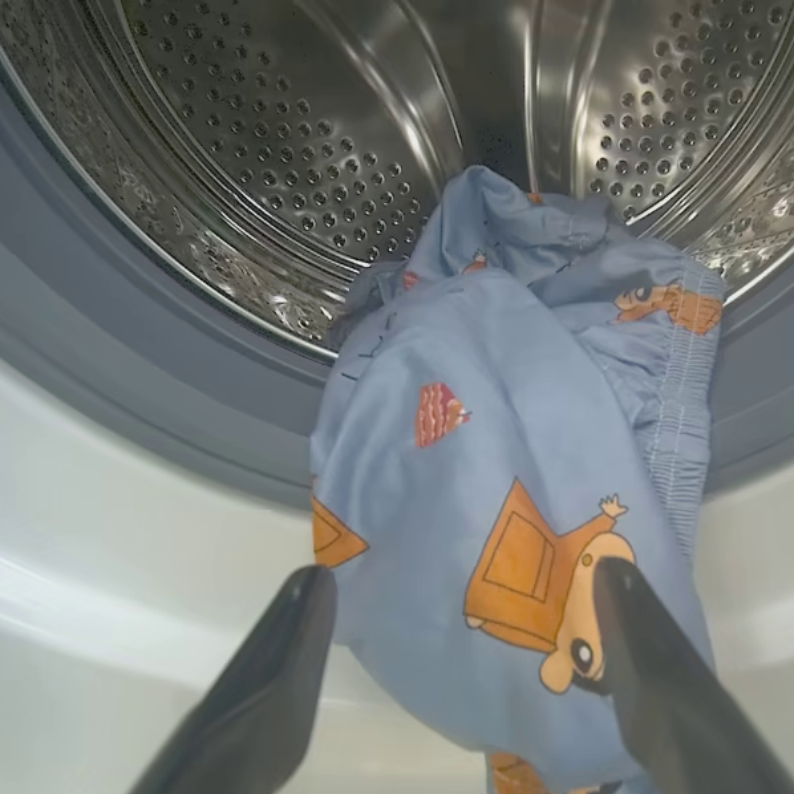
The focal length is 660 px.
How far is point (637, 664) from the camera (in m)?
0.079
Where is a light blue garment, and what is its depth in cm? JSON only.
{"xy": [510, 440], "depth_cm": 16.4}
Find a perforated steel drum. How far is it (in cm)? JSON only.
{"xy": [764, 88], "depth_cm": 43.5}
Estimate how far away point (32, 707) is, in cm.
23.2
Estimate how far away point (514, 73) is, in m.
0.418
